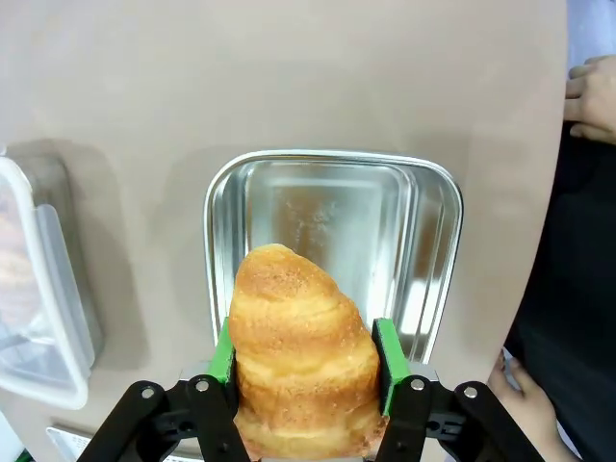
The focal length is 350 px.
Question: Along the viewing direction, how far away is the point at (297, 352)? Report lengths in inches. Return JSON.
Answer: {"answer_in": 4.0}

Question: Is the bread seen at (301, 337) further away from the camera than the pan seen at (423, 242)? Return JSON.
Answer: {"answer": false}

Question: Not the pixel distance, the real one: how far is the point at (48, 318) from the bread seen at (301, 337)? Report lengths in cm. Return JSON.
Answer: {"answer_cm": 17.4}

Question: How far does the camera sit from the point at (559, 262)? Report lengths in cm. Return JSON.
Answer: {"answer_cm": 26.6}

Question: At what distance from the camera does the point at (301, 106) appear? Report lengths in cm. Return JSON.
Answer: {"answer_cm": 19.5}

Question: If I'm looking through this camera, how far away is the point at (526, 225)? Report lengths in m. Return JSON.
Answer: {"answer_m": 0.228}

